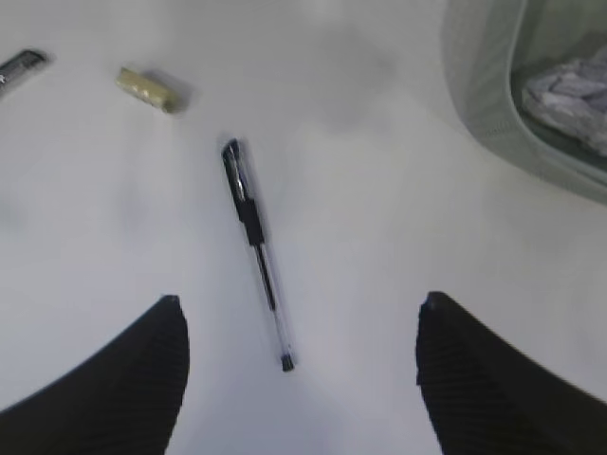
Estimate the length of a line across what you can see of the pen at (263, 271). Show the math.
Real span ≈ 15.7 cm
Opposite edges: (228, 142), (290, 370)
Apparent span = √((290 − 228)² + (370 − 142)²) = 236 px
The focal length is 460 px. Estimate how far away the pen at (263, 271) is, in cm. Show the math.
Depth = focal length × real span ÷ apparent span = 460 × 15.7 ÷ 236 = 30.6 cm
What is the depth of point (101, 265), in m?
0.31
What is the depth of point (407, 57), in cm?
31.3
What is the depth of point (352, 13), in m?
0.31
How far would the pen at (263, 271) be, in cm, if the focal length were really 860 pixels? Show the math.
Depth = focal length × real span ÷ apparent span = 860 × 15.7 ÷ 236 = 57.2 cm
